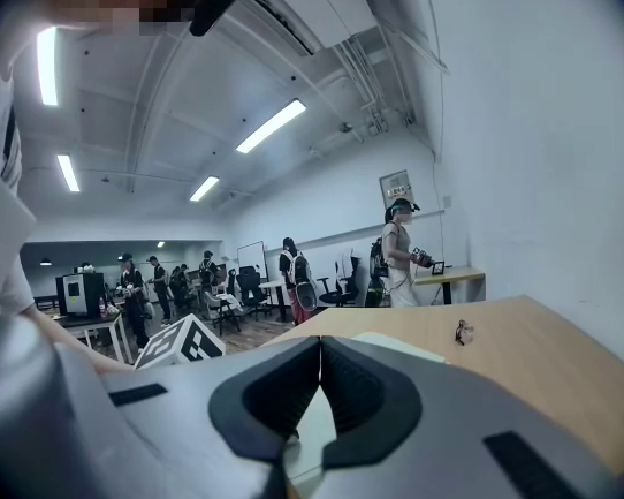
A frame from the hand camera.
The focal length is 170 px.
Input: From where this photo was taken, how far away is the spot at x=425, y=236?
Output: 2.39 m
Input: Give me the range from the camera to the spot at x=283, y=322.
Output: 3.21 m
Input: For my depth test, please say which of the spot at x=451, y=248 and the spot at x=368, y=204 is the farther object.
Output: The spot at x=368, y=204
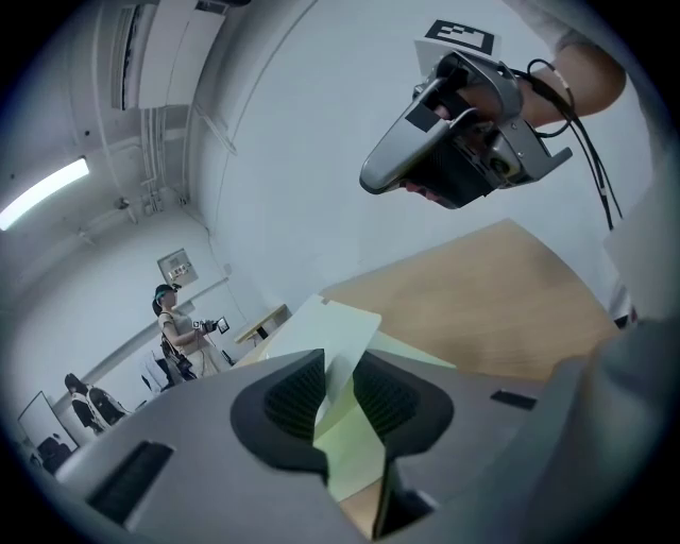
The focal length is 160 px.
Input: From where this photo was taken, how far away is the spot at x=309, y=290?
Output: 1.27 m
Input: Give me the range from the camera to the spot at x=370, y=138.
Output: 0.54 m
Input: For my depth test, please say which of the spot at x=197, y=258 and the spot at x=217, y=184 is the farther object.
Output: The spot at x=197, y=258
